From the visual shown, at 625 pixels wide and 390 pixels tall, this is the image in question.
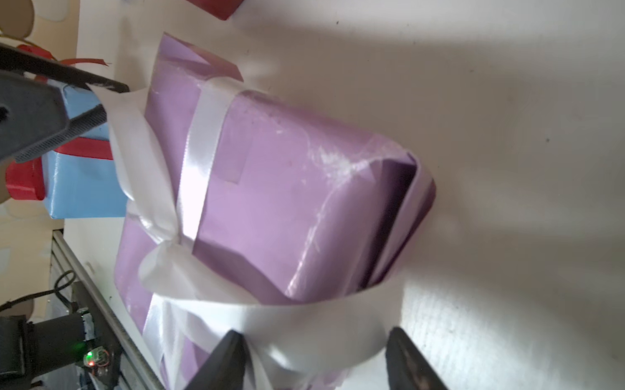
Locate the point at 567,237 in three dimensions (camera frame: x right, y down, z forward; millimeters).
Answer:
(96, 15, 106)

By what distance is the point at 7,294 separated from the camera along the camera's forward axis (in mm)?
606

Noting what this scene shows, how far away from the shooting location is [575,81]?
103 mm

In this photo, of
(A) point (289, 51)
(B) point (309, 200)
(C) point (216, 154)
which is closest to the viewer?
(B) point (309, 200)

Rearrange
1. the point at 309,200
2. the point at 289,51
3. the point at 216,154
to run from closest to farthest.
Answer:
the point at 309,200, the point at 216,154, the point at 289,51

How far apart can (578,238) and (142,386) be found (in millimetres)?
417

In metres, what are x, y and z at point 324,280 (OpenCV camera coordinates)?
(0.004, 0.025, 0.089)

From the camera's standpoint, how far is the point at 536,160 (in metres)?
0.111

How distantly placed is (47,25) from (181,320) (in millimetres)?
764

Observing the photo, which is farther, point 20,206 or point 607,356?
point 20,206

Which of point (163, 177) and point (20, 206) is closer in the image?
point (163, 177)

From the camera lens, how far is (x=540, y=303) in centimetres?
11.2

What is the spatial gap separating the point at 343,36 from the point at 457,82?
7.0 centimetres

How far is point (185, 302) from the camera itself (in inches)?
3.80

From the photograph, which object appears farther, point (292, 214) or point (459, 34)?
point (459, 34)

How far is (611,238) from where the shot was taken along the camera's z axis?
0.327 feet

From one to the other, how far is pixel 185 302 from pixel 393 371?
0.072 meters

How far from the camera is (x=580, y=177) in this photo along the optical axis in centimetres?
10.3

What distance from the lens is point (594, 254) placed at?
102mm

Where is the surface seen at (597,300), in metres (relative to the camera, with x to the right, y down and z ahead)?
(0.102, 0.036, 0.102)

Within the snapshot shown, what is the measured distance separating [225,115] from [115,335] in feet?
1.345

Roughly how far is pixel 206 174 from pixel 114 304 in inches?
15.43

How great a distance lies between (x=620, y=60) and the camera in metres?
0.096
